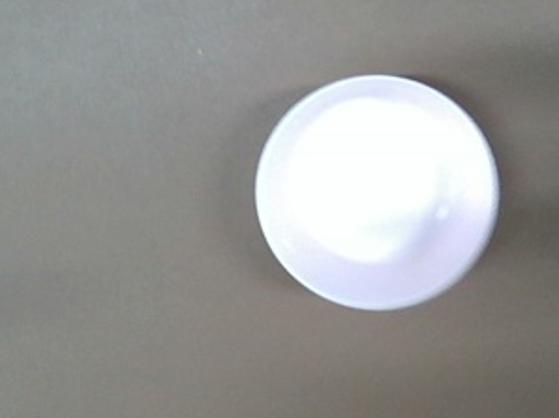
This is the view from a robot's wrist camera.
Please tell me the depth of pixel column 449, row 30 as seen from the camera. 14.7 inches
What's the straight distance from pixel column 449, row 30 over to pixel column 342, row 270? 5.4 inches
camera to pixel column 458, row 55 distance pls 14.8 inches
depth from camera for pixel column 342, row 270 15.2 inches
